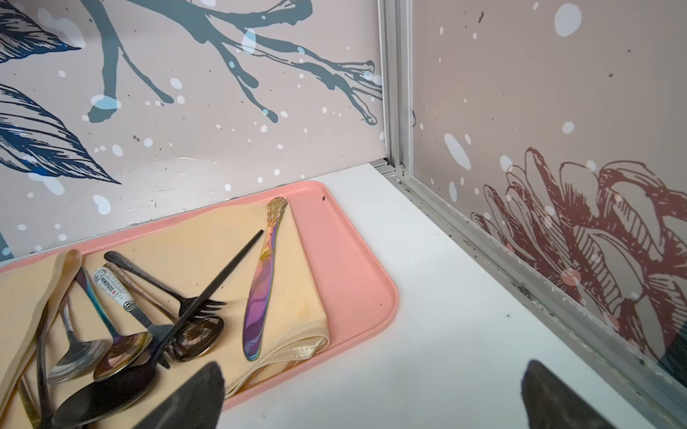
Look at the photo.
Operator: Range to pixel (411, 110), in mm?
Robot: 517 millimeters.
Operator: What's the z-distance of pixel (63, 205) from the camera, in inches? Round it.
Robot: 18 inches.
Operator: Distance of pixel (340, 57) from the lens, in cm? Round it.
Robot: 48 centimeters.
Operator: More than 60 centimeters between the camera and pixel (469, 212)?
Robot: No.
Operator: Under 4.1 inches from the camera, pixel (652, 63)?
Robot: No.
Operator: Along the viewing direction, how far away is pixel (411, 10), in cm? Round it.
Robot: 43 centimeters.
